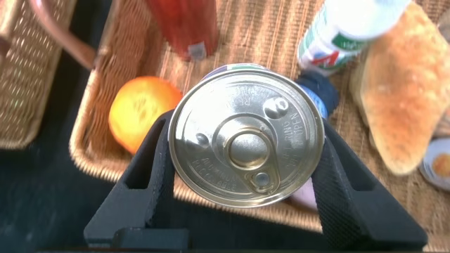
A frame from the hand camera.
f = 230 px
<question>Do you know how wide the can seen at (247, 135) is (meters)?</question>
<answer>0.061 m.</answer>
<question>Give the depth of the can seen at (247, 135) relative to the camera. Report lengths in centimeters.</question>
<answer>9.2 cm.</answer>
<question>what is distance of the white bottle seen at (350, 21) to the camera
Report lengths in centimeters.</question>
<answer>15.6 cm.</answer>
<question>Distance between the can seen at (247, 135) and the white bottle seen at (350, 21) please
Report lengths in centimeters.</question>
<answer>12.7 cm.</answer>
